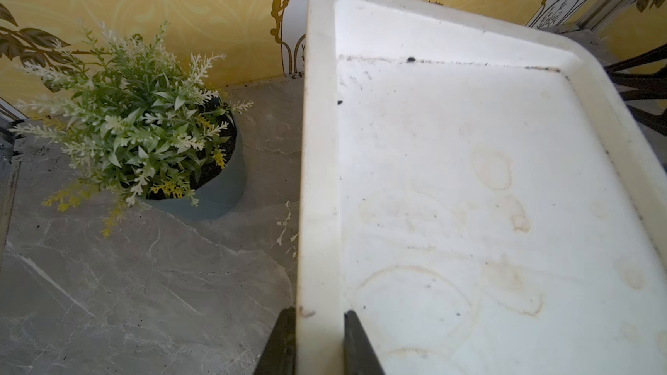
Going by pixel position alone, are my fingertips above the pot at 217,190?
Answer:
No
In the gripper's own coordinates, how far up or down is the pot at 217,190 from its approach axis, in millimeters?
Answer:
Down: 50 millimeters
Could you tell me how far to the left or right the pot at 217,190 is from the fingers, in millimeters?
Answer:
Left: 105 millimeters
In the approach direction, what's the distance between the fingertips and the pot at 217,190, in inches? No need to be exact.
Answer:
7 inches
